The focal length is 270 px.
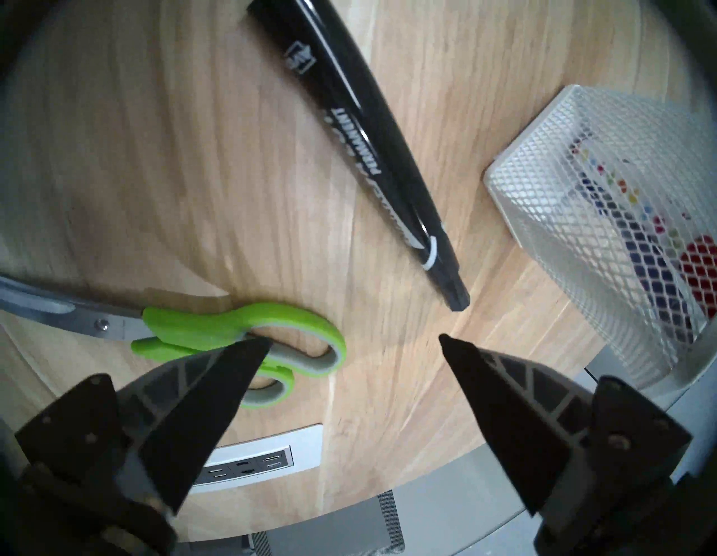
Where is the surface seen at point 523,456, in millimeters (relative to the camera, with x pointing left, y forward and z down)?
(-44, 61, 48)

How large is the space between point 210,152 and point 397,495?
260.9cm

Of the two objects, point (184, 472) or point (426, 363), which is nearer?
point (184, 472)

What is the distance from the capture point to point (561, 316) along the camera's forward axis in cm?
28.7

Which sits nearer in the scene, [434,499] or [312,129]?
[312,129]

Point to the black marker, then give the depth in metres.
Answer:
(360, 144), 0.083 metres

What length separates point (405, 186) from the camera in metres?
0.096

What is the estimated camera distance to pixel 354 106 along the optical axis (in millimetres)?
74

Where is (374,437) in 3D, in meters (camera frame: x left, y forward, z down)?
(-0.022, 0.297, 0.191)

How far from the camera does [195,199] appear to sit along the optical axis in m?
0.087

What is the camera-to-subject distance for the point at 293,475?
29.2cm

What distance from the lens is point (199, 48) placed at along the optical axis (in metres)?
0.062

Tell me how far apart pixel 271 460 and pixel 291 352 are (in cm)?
17.4

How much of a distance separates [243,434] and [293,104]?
0.220 metres

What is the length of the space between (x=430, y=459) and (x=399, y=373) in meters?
0.452

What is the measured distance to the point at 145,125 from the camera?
6.9 centimetres

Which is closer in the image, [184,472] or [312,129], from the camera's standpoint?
[184,472]

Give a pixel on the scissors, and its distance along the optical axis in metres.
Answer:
(216, 329), 0.112 metres

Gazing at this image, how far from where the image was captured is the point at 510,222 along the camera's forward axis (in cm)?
13.7
